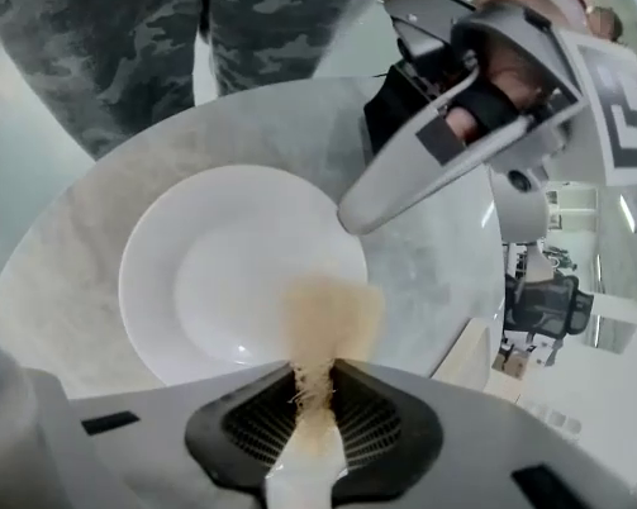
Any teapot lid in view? no
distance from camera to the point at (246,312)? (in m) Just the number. 0.110
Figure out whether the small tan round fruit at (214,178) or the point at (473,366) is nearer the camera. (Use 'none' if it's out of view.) none
